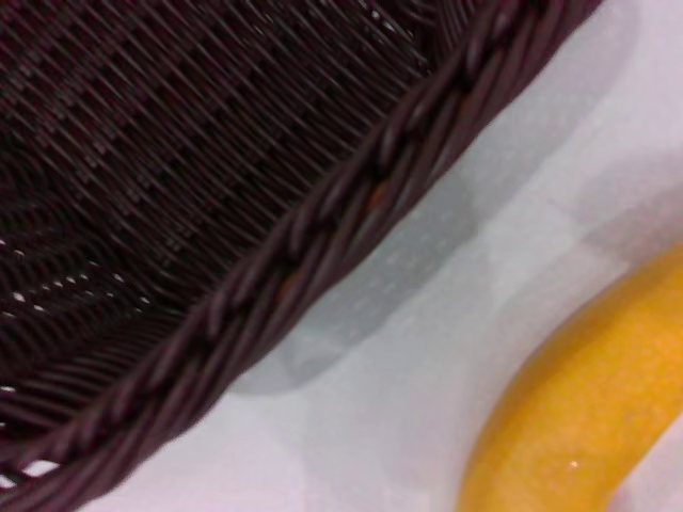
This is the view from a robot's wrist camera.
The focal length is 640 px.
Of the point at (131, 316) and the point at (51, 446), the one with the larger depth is the point at (131, 316).
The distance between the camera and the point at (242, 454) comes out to 24.0 cm.
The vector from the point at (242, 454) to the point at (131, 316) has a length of 6.7 cm.
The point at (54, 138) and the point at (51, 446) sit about 16.9 cm from each other.
